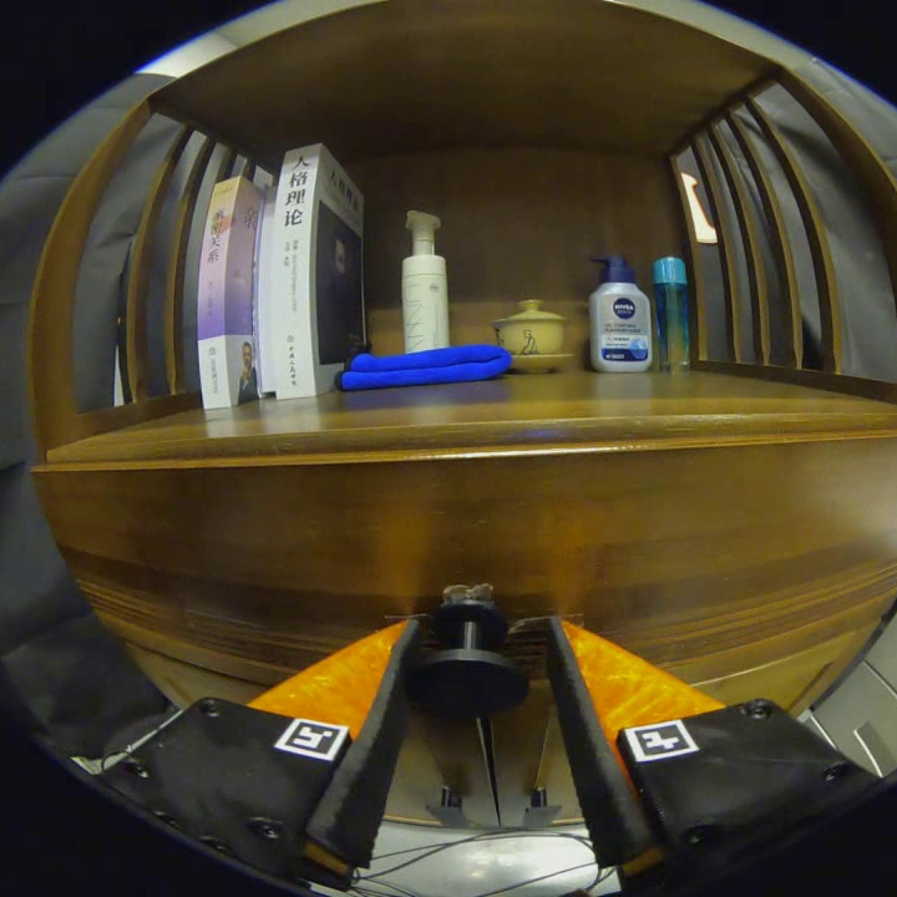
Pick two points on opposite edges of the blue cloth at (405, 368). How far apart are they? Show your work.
Physical span ~ 13.2 cm
Edges: (342, 374), (511, 360)
Apparent span = sqrt((511 - 342)**2 + (374 - 360)**2) = 170 px
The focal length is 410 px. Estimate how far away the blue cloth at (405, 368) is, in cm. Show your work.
Depth = focal length * physical span / apparent span = 410 * 13.2 / 170 = 31.8 cm
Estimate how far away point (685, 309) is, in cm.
35.6
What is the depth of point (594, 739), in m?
0.07
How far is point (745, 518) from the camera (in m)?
0.13
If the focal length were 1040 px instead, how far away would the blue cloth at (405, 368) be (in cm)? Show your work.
Depth = focal length * physical span / apparent span = 1040 * 13.2 / 170 = 80.8 cm
